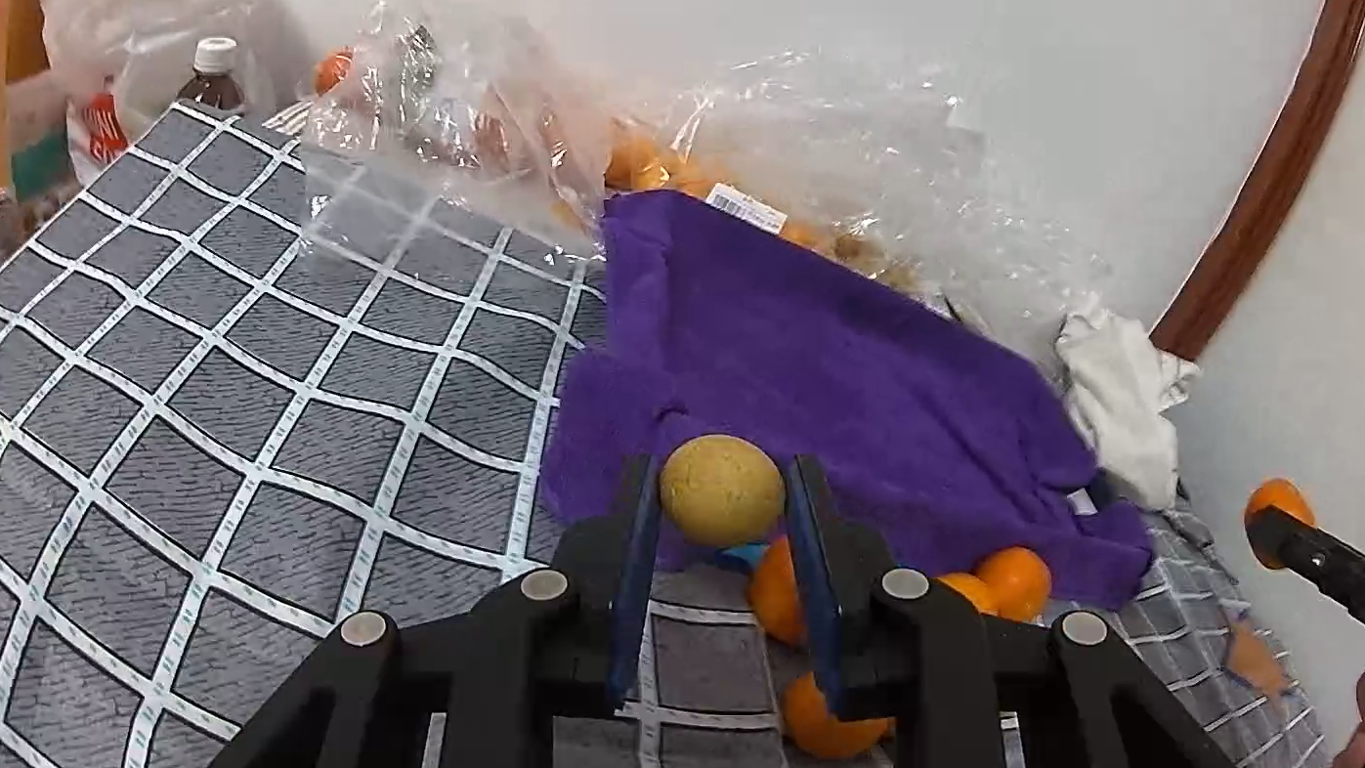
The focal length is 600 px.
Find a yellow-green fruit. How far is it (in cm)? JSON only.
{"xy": [722, 492], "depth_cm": 11.0}
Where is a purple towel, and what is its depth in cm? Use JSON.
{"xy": [945, 444], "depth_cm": 34.2}
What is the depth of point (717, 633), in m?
0.17
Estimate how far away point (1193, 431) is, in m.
0.61
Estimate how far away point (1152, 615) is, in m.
0.29
